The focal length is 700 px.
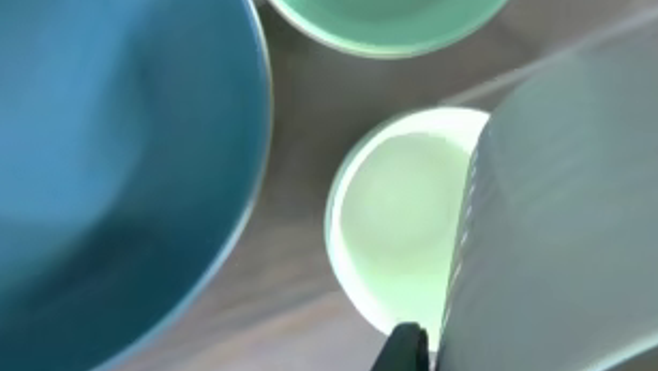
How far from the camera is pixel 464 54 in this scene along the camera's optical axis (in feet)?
1.080

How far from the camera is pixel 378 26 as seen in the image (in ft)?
0.948

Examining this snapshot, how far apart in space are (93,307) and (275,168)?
94 millimetres

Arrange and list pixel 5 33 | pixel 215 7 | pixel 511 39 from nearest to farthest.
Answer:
pixel 215 7
pixel 5 33
pixel 511 39

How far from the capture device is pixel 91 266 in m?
0.291

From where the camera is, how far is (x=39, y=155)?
294 mm

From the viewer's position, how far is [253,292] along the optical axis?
333 mm

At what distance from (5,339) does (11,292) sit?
1.9cm

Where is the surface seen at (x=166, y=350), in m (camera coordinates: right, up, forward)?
(-0.069, -0.072, 0.333)

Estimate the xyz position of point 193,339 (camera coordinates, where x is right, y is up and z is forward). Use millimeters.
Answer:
(-58, -68, 333)

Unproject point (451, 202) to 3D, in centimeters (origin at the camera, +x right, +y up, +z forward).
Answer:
(5.6, -0.8, 31.6)

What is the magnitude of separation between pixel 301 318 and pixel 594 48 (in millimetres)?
195

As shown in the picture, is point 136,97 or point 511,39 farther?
point 511,39

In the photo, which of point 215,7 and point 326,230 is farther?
point 326,230

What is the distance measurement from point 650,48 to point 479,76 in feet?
0.311

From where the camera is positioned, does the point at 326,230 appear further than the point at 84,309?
Yes

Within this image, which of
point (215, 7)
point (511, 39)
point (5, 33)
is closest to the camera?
point (215, 7)

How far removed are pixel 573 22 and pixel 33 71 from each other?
0.243m

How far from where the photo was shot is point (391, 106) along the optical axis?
329mm

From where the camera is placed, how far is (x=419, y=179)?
0.313m

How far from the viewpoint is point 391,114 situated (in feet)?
1.079

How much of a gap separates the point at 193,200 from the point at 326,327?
0.097m

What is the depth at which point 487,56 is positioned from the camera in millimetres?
330
